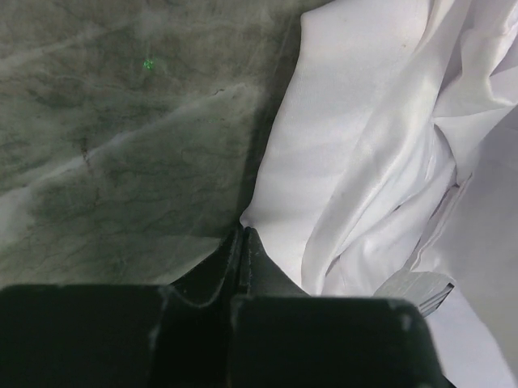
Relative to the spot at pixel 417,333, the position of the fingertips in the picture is higher.
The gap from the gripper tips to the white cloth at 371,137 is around 7.6 centimetres.
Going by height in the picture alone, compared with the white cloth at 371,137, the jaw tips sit lower.
